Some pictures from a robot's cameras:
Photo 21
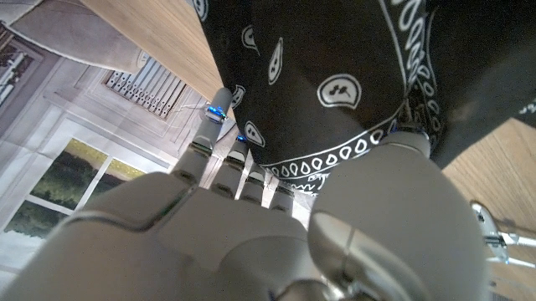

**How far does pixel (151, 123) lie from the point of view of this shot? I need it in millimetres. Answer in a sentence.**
The distance from the camera to pixel (151, 123) comes out to 445mm.

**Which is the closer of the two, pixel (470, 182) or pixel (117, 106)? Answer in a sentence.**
Between pixel (470, 182) and pixel (117, 106), the lens is nearest to pixel (470, 182).

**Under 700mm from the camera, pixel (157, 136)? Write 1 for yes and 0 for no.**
1

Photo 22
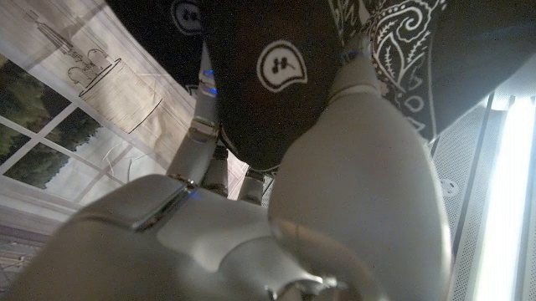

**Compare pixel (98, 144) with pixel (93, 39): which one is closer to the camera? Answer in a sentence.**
Of pixel (98, 144) and pixel (93, 39), the one in front from the camera's view is pixel (93, 39).

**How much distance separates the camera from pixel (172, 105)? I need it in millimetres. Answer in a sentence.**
Measured from the camera, pixel (172, 105) is 489mm away.

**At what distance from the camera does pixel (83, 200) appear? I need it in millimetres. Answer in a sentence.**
The range from the camera to pixel (83, 200) is 446mm.

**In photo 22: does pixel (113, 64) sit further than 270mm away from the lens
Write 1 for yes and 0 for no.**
1

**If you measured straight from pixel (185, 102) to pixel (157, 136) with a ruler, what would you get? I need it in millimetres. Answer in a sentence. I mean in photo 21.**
Taking depth into account, pixel (185, 102) and pixel (157, 136) are 103mm apart.

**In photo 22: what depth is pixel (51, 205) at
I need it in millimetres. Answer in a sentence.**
Looking through the camera, pixel (51, 205) is about 408mm away.

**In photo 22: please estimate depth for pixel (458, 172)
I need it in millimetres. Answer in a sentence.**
Pixel (458, 172) sits 1114mm from the camera.

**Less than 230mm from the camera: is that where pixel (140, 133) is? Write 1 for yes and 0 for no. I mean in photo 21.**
0

